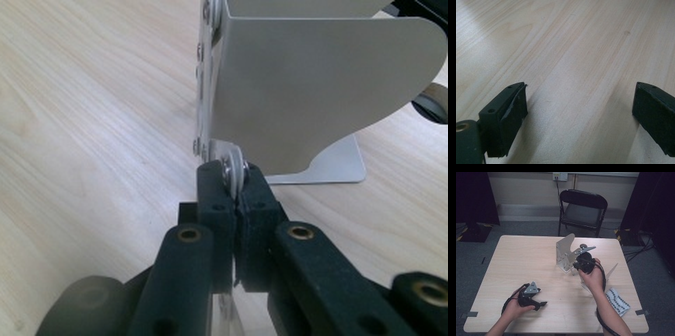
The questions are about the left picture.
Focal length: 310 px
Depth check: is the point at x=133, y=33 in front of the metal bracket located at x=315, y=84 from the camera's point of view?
Nope
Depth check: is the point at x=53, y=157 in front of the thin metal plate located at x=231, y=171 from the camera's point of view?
Nope
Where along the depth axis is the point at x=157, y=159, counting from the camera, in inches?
Looking through the camera, the point at x=157, y=159 is about 9.7 inches away.
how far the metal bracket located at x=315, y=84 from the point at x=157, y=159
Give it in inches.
The metal bracket located at x=315, y=84 and the point at x=157, y=159 are 6.2 inches apart.
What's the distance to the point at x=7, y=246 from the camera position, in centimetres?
The estimated depth of the point at x=7, y=246 from the camera is 20.5 centimetres.
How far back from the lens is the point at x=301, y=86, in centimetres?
In this image, the depth of the point at x=301, y=86 is roughly 12.0 centimetres.
